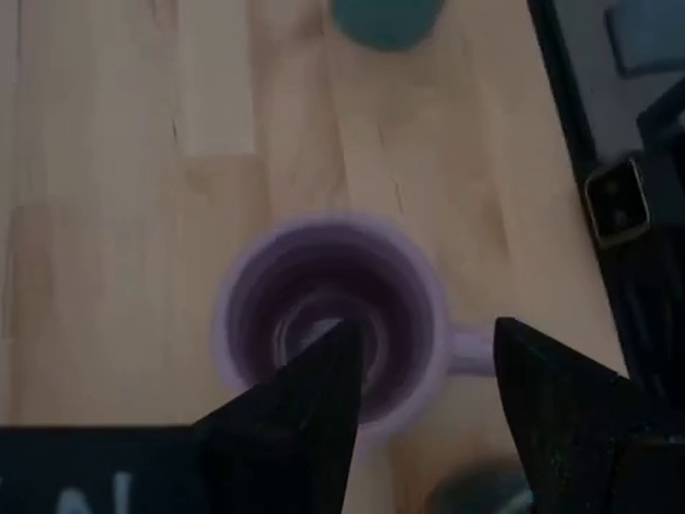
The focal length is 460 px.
* **finger-to-dark teal mug near (387, 23) gap:** 0.242 metres
* **the handle left/right of gripper:** right
* **the handle range from camera:** 0.174 metres
